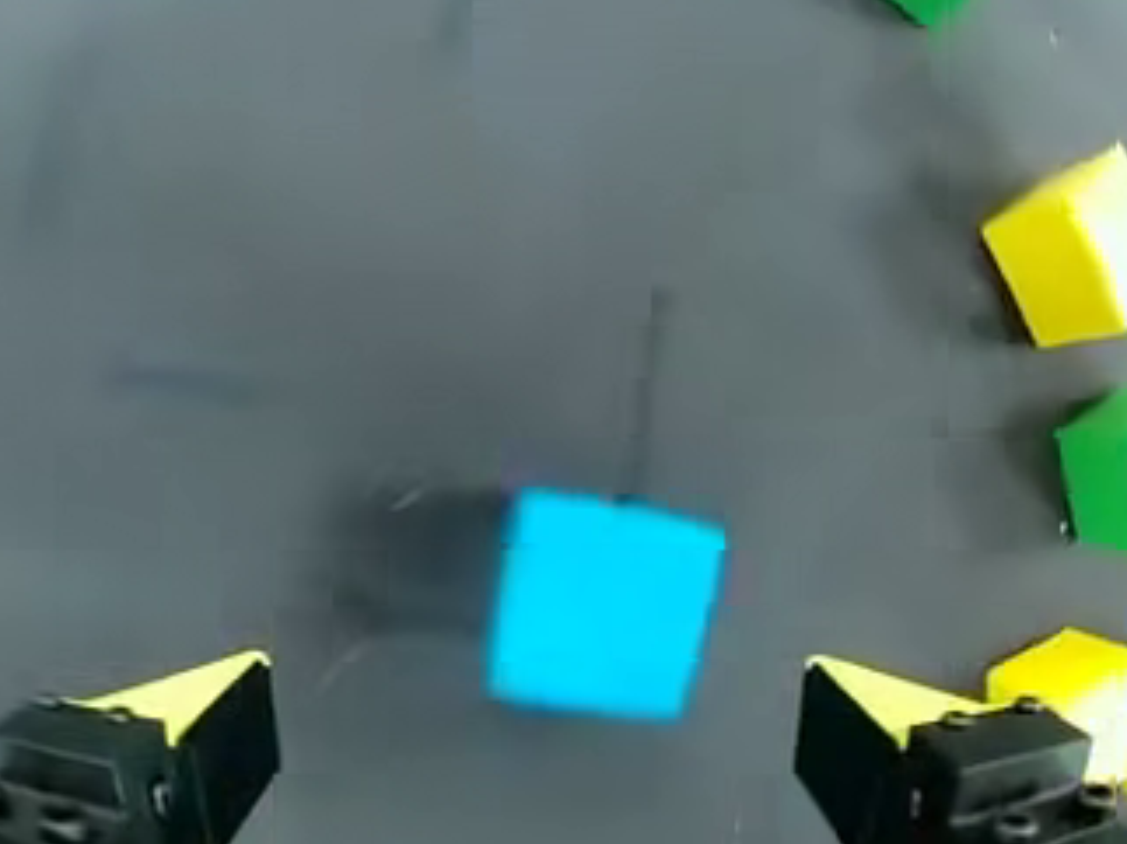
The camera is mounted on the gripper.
Which direction, left or right, in the image should the yellow cube at (1086, 260) be carried to place it onto the blue cube at (607, 600)?
left
If a plate must go to the left of both the blue cube at (607, 600) and the yellow cube at (1086, 260) in the image, which one must it go beside, the blue cube at (607, 600) or the yellow cube at (1086, 260)?
the blue cube
